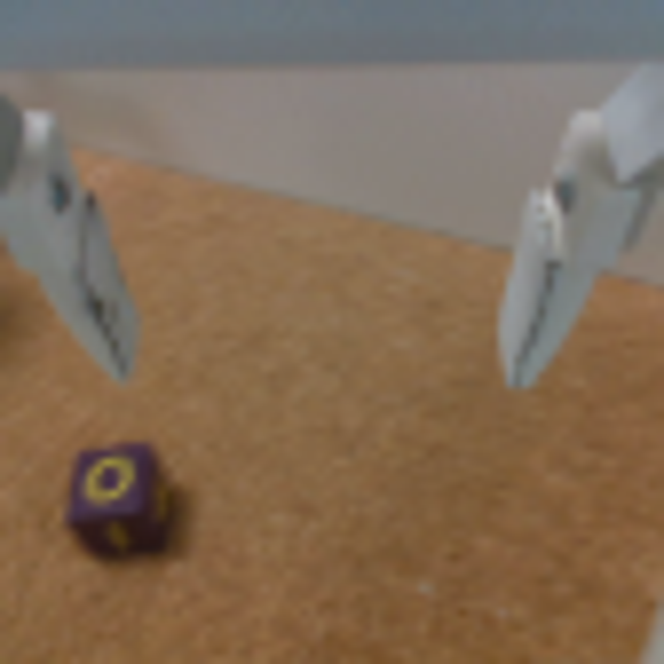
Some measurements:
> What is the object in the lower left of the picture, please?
A purple cube with yellow markings.
> I'd like to know which is nearer the camera: the purple block at 114,486 or point 27,335.
purple block at 114,486
> Is it more than 29 cm from the camera to point 367,162?
yes
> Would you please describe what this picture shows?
A robot gripper's two pale fingers are held open above a brown surface, with a small purple cube with yellow markings at the lower left.
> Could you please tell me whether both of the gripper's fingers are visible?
Yes, both are visible.
